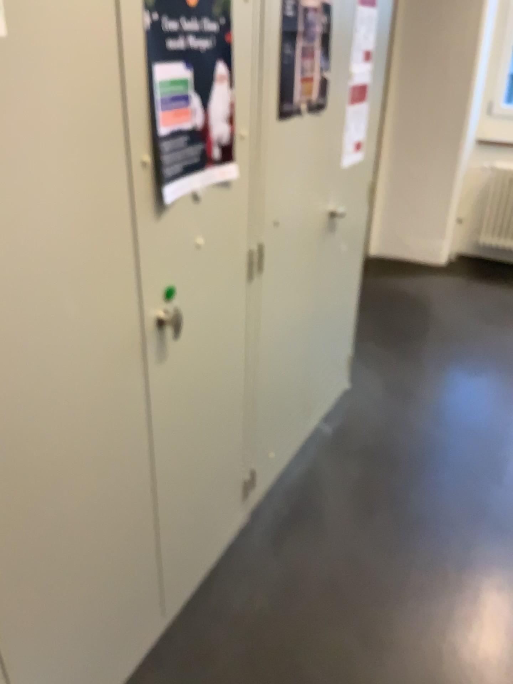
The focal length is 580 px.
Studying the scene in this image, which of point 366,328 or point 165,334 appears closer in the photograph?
point 165,334

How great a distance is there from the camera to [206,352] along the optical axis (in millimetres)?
1479

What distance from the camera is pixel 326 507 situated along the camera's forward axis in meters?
2.09

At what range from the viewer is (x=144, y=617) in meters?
1.53

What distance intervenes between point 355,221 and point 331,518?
1.15 metres

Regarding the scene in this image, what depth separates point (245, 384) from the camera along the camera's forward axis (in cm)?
178

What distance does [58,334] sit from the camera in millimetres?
999

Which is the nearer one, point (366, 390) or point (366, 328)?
point (366, 390)

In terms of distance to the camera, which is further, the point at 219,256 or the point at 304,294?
the point at 304,294

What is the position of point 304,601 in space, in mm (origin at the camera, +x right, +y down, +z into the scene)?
(146, 794, 1742)

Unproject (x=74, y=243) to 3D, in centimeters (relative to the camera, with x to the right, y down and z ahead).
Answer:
(-30, -15, 98)

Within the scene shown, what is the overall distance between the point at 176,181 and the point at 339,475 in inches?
56.4

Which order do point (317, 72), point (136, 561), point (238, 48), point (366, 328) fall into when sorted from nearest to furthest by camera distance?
1. point (238, 48)
2. point (136, 561)
3. point (317, 72)
4. point (366, 328)

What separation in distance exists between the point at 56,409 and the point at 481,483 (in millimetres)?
1772

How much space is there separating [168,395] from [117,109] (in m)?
0.68

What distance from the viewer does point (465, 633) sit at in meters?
1.67

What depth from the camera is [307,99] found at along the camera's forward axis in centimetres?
166

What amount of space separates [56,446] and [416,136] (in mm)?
3753

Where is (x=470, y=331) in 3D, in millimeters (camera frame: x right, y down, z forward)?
(1272, -19, 3461)

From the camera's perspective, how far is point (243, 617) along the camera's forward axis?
5.54 feet

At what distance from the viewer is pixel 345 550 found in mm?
1919

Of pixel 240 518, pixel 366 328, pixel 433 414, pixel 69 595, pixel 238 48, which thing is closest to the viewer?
pixel 69 595

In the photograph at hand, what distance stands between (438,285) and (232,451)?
2.79 meters
